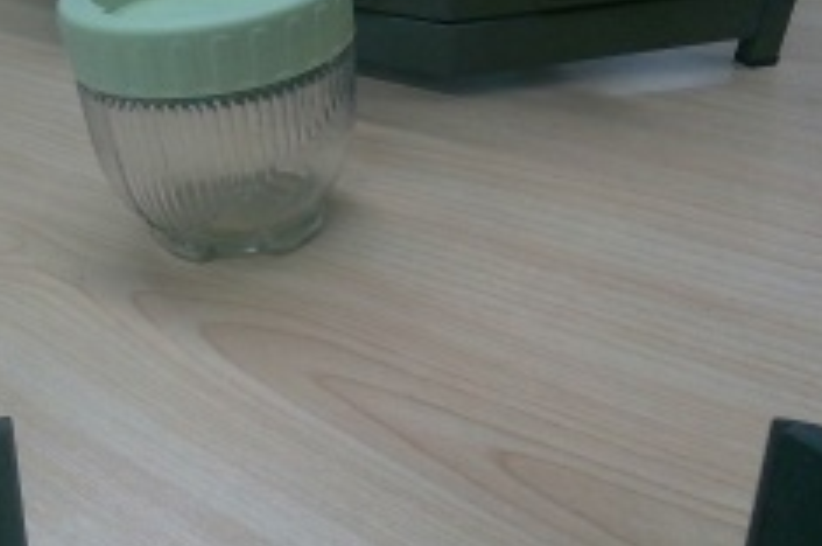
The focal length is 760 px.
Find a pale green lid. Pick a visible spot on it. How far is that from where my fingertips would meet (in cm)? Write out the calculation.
Where the fingertips would meet: pixel (373, 435), depth ≈ 11.2 cm
Pale green lid: pixel (173, 33), depth ≈ 17.6 cm
Forward = object depth - fingertip depth = 17.6 - 11.2 = 6.4 cm
Right of the fingertips ≈ -4.1 cm
Down from the fingertips ≈ -9.0 cm
Distance = √(forward² + right² + down²) = √(6.4² + (-4.1)² + (-9.0)²) = 11.8 cm
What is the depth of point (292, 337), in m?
0.205
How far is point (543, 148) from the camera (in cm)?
27.3
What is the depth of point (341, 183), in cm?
26.5
